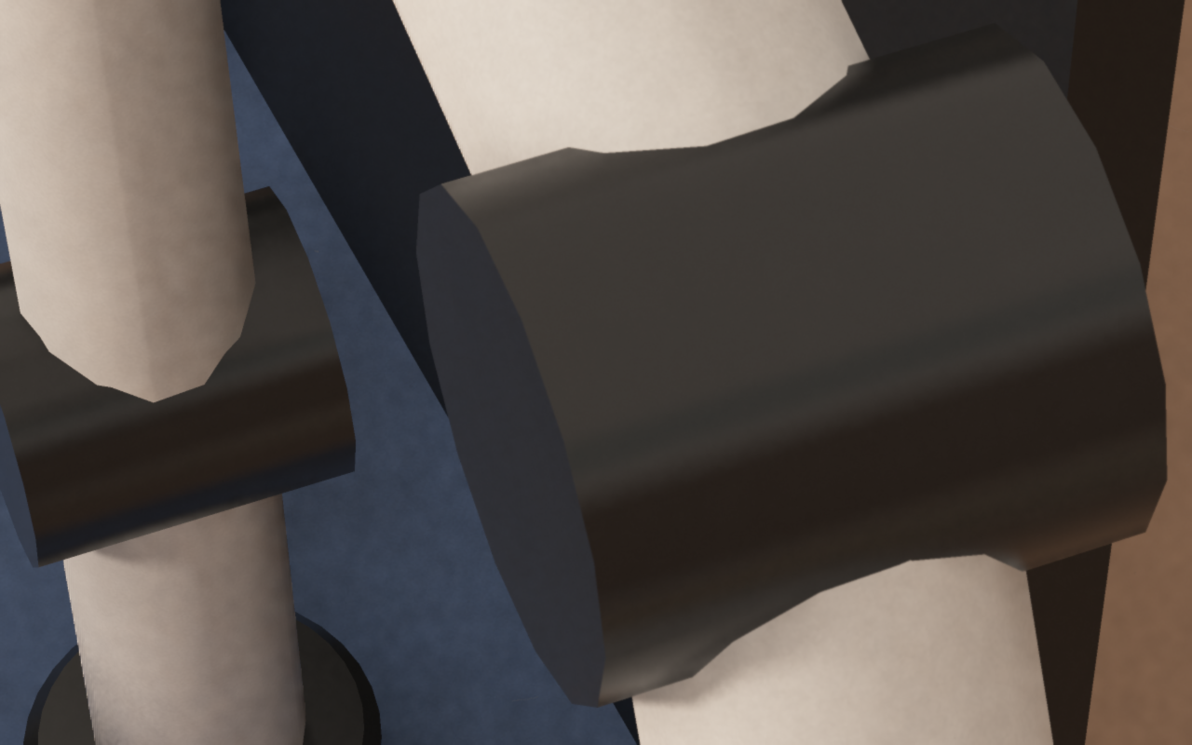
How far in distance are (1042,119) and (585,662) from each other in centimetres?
8.3

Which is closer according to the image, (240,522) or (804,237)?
(804,237)

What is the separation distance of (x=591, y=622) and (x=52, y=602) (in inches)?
25.20

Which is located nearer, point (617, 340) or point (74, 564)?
point (617, 340)

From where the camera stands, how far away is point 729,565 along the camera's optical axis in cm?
51.3

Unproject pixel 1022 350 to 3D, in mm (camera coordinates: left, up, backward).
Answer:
(-49, 3, -515)

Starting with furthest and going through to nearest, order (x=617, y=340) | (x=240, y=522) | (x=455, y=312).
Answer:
1. (x=240, y=522)
2. (x=455, y=312)
3. (x=617, y=340)

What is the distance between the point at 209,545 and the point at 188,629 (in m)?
0.03

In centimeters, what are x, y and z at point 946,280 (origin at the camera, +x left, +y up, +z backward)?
(-4.0, 1.0, -51.3)

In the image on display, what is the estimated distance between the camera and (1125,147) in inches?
28.61

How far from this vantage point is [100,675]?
1026 millimetres

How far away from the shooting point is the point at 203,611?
3.261 feet

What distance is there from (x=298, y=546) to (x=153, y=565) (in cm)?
17.4

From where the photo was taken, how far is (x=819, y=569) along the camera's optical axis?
51.8 cm

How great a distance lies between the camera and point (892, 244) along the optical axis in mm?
513

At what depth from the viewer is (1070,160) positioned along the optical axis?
0.52 metres

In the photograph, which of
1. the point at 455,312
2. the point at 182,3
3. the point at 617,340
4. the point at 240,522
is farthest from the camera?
the point at 240,522

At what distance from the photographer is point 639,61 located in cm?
52.7

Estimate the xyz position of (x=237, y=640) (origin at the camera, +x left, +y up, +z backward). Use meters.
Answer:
(0.081, -0.060, -1.009)

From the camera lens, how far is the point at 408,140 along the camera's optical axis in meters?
1.11

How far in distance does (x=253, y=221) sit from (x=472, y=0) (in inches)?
16.46

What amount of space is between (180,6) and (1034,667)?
0.36 metres
